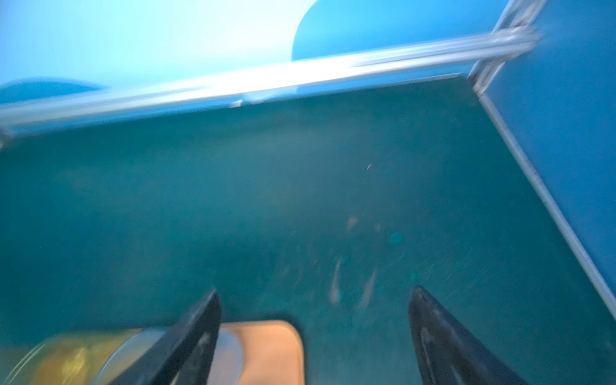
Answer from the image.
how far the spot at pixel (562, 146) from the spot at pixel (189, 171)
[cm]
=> Approx. 66.8 centimeters
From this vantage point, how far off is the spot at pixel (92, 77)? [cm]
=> Approx. 45.9 centimeters
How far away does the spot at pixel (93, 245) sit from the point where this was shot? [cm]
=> Approx. 38.9 centimeters
